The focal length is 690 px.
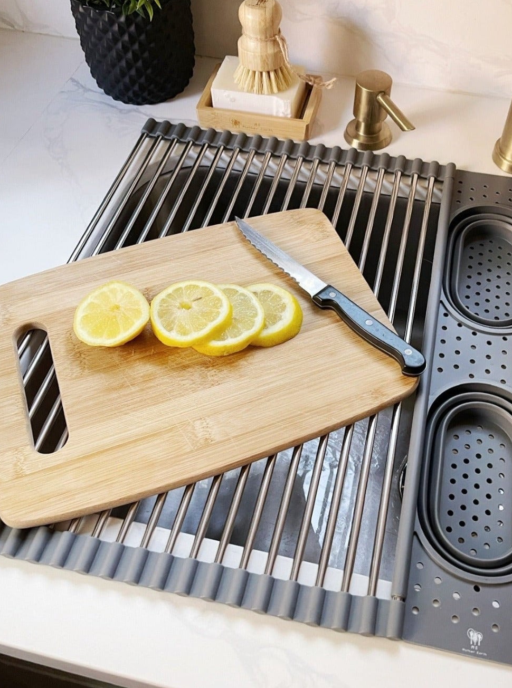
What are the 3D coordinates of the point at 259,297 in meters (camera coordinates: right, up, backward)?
(0.00, 0.05, -0.75)

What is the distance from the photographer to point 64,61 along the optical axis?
1128 mm

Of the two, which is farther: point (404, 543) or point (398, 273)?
point (398, 273)

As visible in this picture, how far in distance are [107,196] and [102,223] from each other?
4cm

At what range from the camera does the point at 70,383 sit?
2.31 feet

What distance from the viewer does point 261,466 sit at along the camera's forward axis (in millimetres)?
843

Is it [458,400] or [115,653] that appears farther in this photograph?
[458,400]

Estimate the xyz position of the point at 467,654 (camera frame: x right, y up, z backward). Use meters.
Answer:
(0.17, -0.25, -0.55)

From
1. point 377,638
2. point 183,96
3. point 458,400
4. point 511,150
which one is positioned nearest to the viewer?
point 377,638

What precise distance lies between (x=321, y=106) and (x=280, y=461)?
535mm

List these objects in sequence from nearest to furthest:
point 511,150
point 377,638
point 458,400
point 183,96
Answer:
point 377,638
point 458,400
point 511,150
point 183,96

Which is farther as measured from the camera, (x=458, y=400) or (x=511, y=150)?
(x=511, y=150)

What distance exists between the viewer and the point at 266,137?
3.15ft

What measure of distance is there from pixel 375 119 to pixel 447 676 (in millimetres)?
678

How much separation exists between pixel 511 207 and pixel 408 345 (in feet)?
0.97

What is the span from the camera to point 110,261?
0.81 meters

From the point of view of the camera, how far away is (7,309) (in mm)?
767

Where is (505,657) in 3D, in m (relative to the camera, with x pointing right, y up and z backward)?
(0.20, -0.25, -0.54)

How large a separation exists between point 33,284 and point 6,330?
69 millimetres

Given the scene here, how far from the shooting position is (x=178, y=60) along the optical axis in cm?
100

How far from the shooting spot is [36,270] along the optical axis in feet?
2.73

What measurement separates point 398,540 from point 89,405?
322 mm

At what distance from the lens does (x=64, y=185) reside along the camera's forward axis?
3.07 ft
